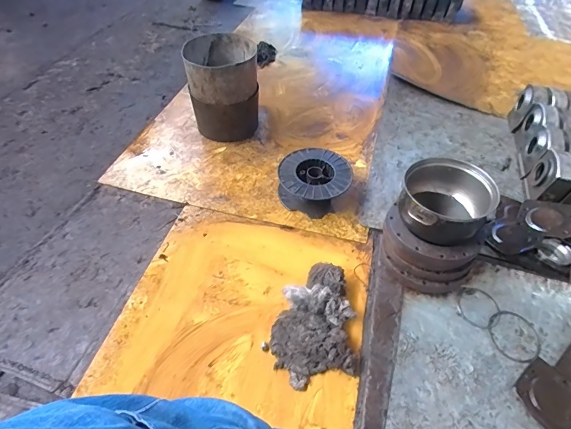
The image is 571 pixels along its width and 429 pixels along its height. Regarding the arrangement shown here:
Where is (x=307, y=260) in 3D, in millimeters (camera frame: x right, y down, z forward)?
(68, 140, 1059)

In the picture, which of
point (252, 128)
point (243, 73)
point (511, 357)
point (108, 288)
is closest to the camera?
point (511, 357)

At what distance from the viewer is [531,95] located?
54.80 inches

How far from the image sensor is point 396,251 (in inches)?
37.47

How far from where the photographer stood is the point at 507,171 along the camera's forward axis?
1.31 metres

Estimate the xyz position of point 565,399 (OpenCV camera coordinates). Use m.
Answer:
(0.627, 0.414, 0.782)

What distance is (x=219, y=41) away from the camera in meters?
1.43

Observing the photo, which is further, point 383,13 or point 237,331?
point 383,13

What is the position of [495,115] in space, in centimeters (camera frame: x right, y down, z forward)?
(92.8, -43.9, 154.5)

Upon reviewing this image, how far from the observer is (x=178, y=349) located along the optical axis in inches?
36.57

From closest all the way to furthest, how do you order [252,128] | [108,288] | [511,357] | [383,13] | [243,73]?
[511,357] < [108,288] < [243,73] < [252,128] < [383,13]

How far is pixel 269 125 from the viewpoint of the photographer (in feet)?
5.06

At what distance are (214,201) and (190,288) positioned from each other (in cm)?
33.0

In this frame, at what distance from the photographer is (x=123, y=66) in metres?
2.08

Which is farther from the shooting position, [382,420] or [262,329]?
[262,329]

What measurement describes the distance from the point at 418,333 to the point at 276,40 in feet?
5.82

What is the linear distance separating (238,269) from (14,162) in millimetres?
1298

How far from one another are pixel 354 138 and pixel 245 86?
1.581 ft

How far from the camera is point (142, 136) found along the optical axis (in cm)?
154.9

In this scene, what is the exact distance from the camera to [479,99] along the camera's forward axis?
5.306ft

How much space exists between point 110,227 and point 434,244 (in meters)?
1.04

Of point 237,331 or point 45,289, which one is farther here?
point 45,289

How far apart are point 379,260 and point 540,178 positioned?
626 millimetres
